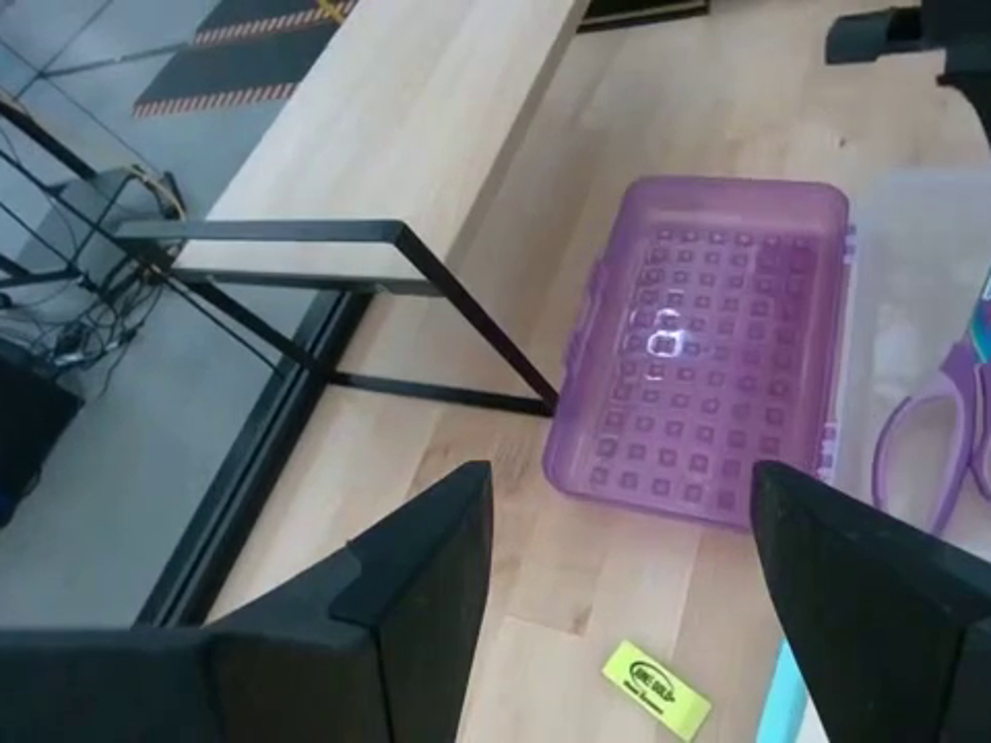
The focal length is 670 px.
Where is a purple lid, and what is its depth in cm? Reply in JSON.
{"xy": [698, 362], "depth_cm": 38.5}
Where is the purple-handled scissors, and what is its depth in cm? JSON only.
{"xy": [975, 382], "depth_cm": 31.3}
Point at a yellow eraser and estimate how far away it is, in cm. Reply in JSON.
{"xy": [657, 690], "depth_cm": 30.4}
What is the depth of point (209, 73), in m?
3.059
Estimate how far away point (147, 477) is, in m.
1.895
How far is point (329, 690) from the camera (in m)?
0.050
